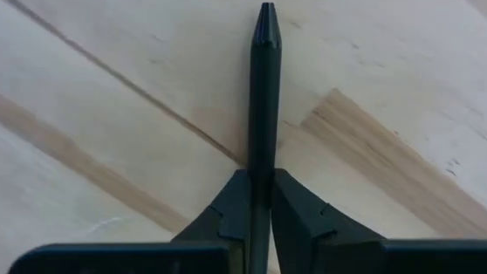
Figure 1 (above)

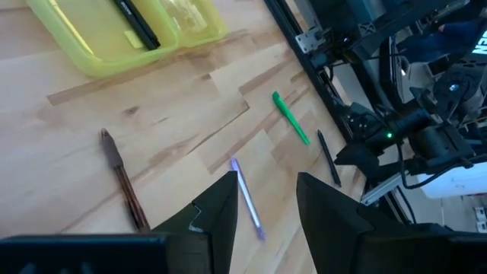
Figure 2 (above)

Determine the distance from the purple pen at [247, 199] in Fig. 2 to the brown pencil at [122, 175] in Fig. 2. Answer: approximately 182 mm
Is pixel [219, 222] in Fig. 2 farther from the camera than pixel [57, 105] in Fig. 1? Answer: no
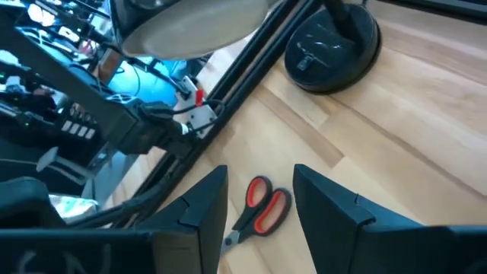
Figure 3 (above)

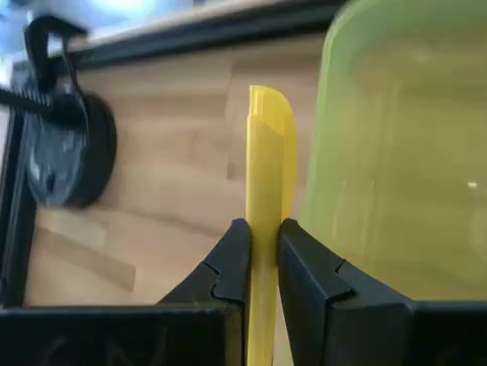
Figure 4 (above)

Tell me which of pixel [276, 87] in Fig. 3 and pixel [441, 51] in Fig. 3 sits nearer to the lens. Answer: pixel [441, 51] in Fig. 3
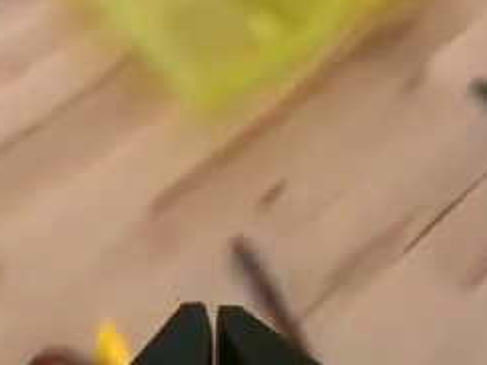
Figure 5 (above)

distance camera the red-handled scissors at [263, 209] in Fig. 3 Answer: approximately 330 mm
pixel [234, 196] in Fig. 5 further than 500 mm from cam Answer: no
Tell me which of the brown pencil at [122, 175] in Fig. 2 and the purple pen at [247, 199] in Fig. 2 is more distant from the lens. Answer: the purple pen
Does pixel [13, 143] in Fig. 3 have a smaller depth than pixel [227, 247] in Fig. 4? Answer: no
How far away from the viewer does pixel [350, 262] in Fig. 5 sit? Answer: approximately 413 mm
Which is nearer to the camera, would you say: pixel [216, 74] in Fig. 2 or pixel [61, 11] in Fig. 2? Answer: pixel [61, 11] in Fig. 2
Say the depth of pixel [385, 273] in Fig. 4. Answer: approximately 172 mm
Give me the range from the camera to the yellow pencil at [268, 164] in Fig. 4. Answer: approximately 94 mm
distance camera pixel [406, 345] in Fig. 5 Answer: approximately 393 mm
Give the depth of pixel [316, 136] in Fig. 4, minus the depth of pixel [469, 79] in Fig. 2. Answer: -186 mm
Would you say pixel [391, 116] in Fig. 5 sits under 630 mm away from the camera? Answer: yes
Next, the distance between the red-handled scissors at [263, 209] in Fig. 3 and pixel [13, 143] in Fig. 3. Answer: approximately 1842 mm
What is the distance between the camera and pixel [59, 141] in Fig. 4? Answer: approximately 329 mm
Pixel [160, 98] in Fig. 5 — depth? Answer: approximately 448 mm
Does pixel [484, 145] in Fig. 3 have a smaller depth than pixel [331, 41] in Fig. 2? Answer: yes
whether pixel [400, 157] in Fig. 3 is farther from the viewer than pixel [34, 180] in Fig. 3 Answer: yes
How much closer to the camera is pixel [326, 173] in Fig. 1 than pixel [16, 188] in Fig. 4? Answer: 301 mm
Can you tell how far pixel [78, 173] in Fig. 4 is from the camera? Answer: approximately 308 mm
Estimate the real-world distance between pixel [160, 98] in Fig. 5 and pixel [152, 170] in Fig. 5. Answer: approximately 56 mm
